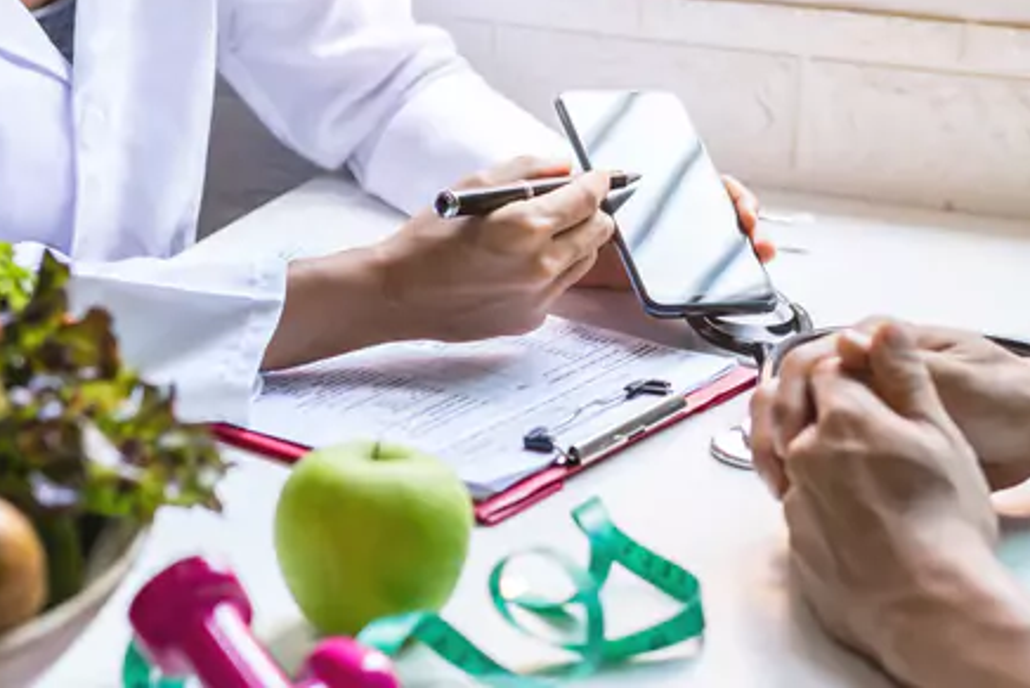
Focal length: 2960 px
1. Report the longest visible dimension of the smartphone at [667, 204].
[1] 27 centimeters
[2] 14 centimeters
[3] 7 centimeters
2
2. which one is more distant the red clipboard at [535, 481] or the smartphone at [667, 204]
[1] the red clipboard
[2] the smartphone
2
3. Before the grasp: does the smartphone at [667, 204] fit within a 8 centimeters grip aperture?
[1] No
[2] Yes
2
4. Tell me the distance between the camera and the printed form paper at [476, 398].
[1] 292 centimeters
[2] 149 centimeters
2
